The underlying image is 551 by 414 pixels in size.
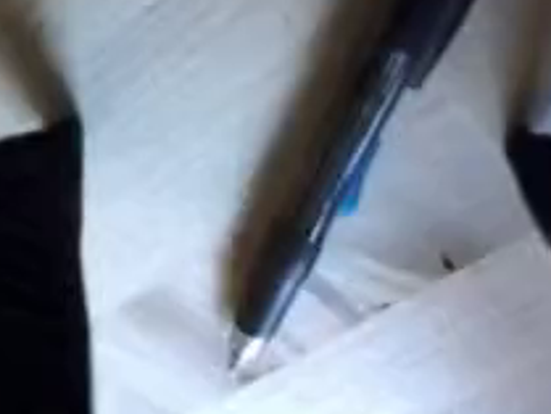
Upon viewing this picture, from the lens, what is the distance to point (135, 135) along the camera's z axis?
0.679 feet

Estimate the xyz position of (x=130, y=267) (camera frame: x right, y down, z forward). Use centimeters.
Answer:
(-3.5, 1.5, 23.1)

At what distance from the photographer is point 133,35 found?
0.627 feet

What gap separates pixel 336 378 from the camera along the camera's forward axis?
26.9 cm

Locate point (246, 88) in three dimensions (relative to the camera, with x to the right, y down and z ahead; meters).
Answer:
(-0.006, -0.025, 0.204)

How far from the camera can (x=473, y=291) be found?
254 millimetres

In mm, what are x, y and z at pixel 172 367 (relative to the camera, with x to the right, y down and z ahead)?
(-27, 42, 256)

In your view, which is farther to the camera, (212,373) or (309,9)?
(212,373)

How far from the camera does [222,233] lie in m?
0.229

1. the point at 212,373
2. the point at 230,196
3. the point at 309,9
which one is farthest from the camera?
the point at 212,373

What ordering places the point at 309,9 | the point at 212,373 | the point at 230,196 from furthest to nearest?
the point at 212,373
the point at 230,196
the point at 309,9

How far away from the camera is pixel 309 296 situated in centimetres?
24.7

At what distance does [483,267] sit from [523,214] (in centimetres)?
1.7

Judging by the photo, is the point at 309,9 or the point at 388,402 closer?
the point at 309,9

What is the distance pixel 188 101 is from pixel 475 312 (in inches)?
3.88

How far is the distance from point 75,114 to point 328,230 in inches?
2.52

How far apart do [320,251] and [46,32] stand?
8.3cm

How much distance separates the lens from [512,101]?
0.713 ft

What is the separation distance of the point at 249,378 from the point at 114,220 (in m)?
0.066

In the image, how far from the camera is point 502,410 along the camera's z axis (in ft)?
0.938

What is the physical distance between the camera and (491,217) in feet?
0.782

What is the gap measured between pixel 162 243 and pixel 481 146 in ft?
0.243
